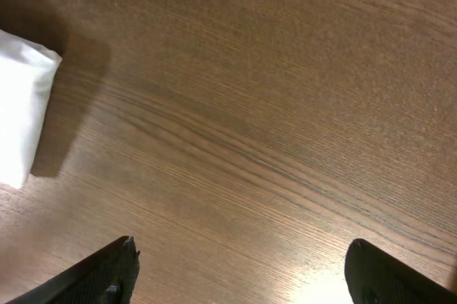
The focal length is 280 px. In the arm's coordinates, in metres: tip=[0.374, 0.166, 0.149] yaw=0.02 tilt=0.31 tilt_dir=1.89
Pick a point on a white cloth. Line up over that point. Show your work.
White cloth: pixel (8, 93)
Where the gripper would land: (258, 165)
Error right in the picture: about -0.219 m
Error up in the picture: about 0.064 m
Picture right, in the arm's axes = (cos(yaw), sin(yaw)) = (cos(0.02), sin(0.02)) = (1.000, 0.020)
Picture up, in the arm's axes = (-sin(yaw), cos(yaw)) = (-0.020, 1.000)
Move = error right * picture right + error up * picture up = -0.219 * (1.000, 0.020) + 0.064 * (-0.020, 1.000) = (-0.220, 0.060) m
Target = tip + move = (0.374, 0.166) + (-0.220, 0.060) = (0.154, 0.226) m
Distance to move = sqrt((-0.220)^2 + 0.060^2) = 0.228 m
Lined up before moving (within 0.02 m)? 0.228 >= 0.02, so no
